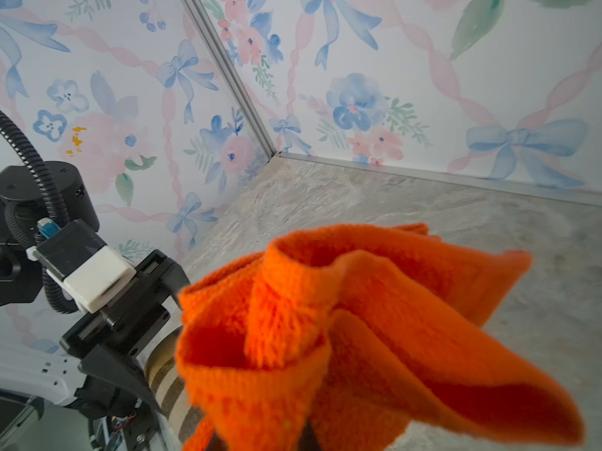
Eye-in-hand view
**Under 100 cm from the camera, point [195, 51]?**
yes

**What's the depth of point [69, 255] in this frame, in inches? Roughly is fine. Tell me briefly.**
In this image, the depth of point [69, 255] is roughly 5 in.

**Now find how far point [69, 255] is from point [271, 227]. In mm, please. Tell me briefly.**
The direct distance between point [271, 227] and point [69, 255] works out to 566 mm.

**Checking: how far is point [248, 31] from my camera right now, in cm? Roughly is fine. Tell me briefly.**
The z-distance from the camera to point [248, 31] is 64 cm.

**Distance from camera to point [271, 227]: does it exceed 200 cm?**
no

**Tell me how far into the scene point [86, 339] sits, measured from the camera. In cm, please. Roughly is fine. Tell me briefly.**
The estimated depth of point [86, 339] from the camera is 18 cm.

